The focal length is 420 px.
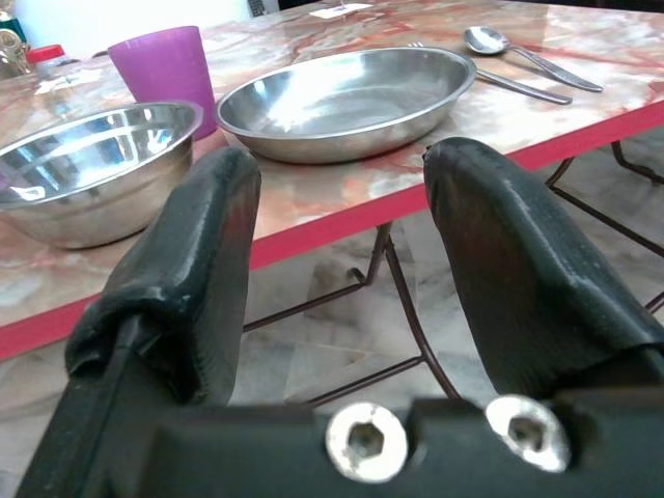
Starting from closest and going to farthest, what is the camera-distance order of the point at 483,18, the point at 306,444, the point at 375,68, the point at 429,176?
1. the point at 306,444
2. the point at 429,176
3. the point at 375,68
4. the point at 483,18

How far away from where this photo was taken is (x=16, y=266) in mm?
237

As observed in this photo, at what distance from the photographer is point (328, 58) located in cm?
35.0

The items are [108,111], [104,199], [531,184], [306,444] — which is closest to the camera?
[306,444]

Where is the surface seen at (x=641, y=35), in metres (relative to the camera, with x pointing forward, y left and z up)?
(0.383, -0.284, 0.189)

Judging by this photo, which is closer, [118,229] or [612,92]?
[118,229]

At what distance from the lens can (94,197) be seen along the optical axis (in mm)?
212

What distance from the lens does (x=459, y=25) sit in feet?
1.873

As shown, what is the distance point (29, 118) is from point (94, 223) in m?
0.492

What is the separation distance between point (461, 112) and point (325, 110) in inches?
4.26

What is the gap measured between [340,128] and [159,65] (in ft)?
0.461

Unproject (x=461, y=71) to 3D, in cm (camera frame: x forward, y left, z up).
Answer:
(28.9, -9.0, 11.9)

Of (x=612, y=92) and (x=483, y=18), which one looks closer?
(x=612, y=92)

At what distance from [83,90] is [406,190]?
614mm

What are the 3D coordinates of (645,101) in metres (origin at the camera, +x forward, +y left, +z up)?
(0.271, -0.204, 0.092)

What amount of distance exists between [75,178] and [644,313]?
1.014 ft

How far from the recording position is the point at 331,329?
1.152 meters

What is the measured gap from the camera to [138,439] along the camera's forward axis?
6.4cm

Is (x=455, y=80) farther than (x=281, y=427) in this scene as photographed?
Yes

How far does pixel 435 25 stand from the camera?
1.957 feet

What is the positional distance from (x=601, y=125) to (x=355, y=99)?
0.581ft

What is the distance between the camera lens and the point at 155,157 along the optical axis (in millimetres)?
221

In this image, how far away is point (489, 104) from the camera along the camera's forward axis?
31.2 cm
